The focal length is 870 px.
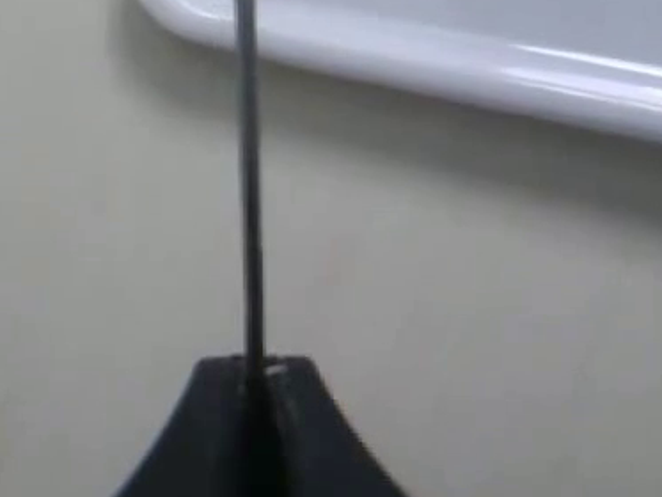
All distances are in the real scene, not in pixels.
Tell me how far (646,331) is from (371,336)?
2.08 inches

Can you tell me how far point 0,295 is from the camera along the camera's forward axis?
0.208 m

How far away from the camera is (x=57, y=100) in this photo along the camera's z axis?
0.218 metres

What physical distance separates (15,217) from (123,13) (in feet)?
0.196

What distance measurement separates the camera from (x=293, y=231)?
0.196 meters

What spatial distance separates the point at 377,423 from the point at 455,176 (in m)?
0.055

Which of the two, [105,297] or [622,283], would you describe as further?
[105,297]

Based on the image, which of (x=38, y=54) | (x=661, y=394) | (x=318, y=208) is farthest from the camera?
(x=38, y=54)

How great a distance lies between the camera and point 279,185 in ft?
0.655

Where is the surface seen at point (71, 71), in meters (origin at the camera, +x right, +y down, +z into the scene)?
(-0.067, -0.046, 0.219)

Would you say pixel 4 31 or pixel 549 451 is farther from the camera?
pixel 4 31

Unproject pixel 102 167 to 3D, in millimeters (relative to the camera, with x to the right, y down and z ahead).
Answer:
(-56, -20, 211)

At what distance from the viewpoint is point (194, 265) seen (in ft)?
0.654

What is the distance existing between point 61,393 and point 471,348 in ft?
0.303

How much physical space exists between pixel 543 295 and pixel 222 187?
0.075 m

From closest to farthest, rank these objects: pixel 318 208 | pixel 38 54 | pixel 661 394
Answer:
pixel 661 394 → pixel 318 208 → pixel 38 54

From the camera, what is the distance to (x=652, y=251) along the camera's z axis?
18.0 cm

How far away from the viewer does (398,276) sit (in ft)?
0.620

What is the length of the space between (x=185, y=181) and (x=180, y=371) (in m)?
0.045

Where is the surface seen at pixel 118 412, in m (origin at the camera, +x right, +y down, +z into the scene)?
(-0.048, 0.037, 0.195)

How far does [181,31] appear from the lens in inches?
8.15

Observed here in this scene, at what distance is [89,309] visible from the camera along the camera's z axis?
0.202 metres
